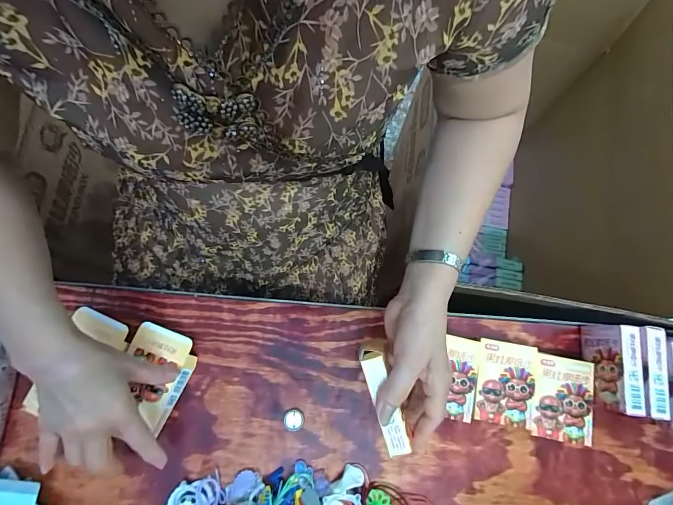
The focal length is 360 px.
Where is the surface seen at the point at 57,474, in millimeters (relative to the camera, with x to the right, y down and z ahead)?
(-312, 249, 405)

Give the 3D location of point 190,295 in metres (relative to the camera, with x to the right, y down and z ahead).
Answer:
(-0.184, 0.054, 0.456)

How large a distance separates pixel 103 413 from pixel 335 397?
0.237m

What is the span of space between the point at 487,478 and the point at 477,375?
12.0 centimetres

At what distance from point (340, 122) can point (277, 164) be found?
0.055 m

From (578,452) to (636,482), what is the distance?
0.071 metres

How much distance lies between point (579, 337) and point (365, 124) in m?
0.397

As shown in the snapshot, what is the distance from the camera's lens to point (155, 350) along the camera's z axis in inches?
16.52

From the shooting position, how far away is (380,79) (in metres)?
0.224

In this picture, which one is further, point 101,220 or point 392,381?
point 101,220

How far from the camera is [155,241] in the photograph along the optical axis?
1.616 ft

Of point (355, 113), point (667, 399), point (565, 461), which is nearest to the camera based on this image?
point (355, 113)

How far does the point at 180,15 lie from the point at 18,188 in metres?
0.266

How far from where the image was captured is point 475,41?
0.242m

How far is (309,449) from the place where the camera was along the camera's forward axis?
0.422 m

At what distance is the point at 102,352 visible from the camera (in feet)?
1.148

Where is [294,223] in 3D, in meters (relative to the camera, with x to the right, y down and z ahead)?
(-0.048, -0.033, 0.419)

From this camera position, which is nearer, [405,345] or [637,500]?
[405,345]

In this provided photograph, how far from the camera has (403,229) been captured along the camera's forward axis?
2.537ft

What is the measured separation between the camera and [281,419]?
1.407ft

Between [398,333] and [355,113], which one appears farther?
[398,333]

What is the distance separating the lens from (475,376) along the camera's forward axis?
0.419 meters

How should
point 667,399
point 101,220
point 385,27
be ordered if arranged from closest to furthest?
point 385,27 < point 667,399 < point 101,220
